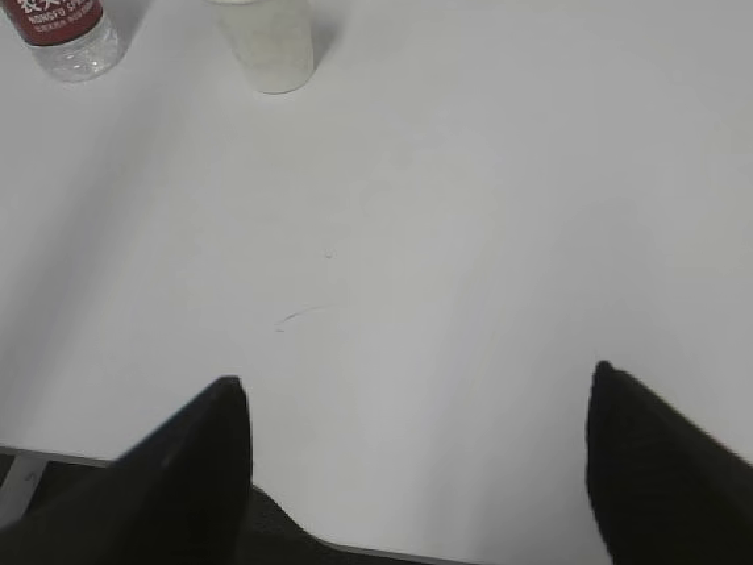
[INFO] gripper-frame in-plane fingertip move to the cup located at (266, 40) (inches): left by 3.8 / up by 1.5
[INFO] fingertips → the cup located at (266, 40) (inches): 15.4
